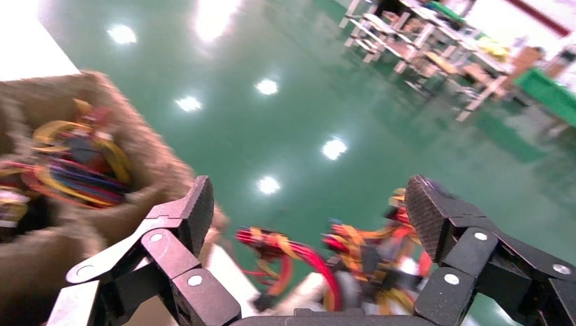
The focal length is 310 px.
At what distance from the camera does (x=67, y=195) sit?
27.8cm

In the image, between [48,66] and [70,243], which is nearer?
[70,243]

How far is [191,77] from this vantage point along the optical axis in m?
2.02

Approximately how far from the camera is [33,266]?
0.26 metres

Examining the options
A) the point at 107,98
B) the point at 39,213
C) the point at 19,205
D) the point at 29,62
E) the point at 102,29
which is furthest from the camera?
the point at 102,29

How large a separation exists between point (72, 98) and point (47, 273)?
0.20 m

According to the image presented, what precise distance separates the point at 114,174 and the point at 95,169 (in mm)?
21

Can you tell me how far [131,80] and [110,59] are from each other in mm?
211

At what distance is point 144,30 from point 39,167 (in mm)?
2249

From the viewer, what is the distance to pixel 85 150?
0.970 ft

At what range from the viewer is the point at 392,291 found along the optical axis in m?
0.33

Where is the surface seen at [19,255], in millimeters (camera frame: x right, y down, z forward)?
(-217, 75, 249)

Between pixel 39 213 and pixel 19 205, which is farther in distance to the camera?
pixel 39 213

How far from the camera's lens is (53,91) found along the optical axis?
351 mm

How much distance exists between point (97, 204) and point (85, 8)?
2357 mm

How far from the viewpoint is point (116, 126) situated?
36.5cm

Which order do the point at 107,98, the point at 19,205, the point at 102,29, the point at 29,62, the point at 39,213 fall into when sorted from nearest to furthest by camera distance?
the point at 19,205, the point at 39,213, the point at 107,98, the point at 29,62, the point at 102,29

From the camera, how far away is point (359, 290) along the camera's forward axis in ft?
0.95

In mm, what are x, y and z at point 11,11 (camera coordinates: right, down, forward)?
(-683, -374, 775)

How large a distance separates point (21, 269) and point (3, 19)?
2.611 feet

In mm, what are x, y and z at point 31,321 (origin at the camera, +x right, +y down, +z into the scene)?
(-261, 161, 311)

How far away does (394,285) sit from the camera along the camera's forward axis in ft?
1.07
